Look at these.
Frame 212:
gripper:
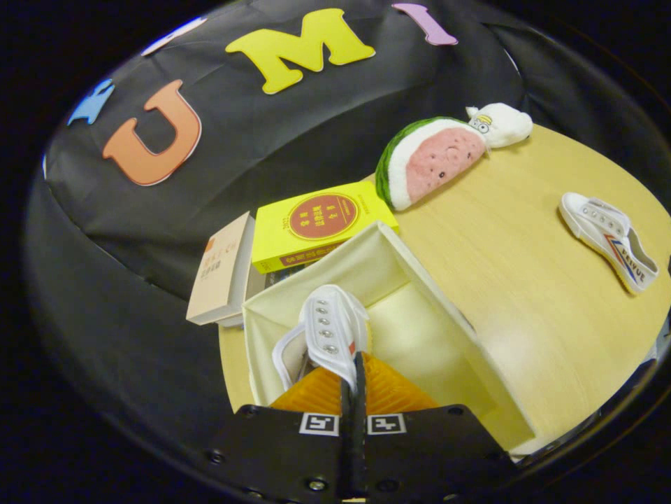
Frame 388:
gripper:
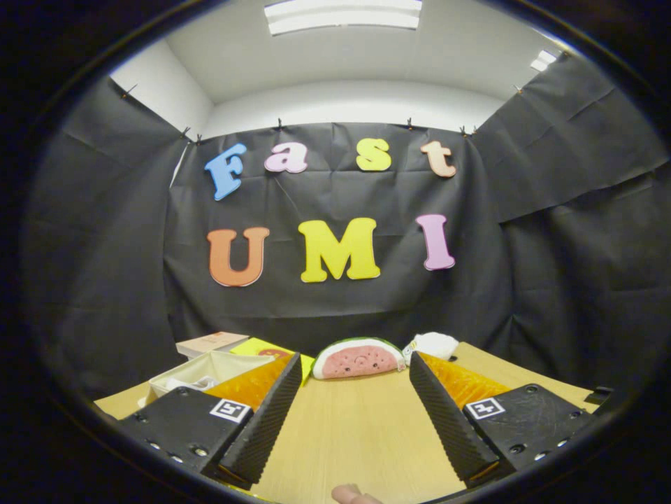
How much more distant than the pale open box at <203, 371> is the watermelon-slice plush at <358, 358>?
Roughly 20.3 centimetres.
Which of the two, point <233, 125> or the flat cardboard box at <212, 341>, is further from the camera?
Point <233, 125>.
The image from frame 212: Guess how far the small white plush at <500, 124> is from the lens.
Roughly 33.9 centimetres.
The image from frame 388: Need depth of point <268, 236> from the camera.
Roughly 103.6 centimetres.
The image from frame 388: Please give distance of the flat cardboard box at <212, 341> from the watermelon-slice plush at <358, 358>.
Roughly 53.5 centimetres.
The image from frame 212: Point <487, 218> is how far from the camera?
Roughly 33.5 centimetres.
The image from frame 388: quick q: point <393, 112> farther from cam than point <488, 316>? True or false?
True.
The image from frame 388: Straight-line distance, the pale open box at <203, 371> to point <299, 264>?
Roughly 68.2 centimetres.
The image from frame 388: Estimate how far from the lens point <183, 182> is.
Roughly 107.1 centimetres.
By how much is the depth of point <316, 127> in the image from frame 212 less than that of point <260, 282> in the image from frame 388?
44.6 centimetres.
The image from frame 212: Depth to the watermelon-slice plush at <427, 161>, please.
Roughly 35.6 centimetres.
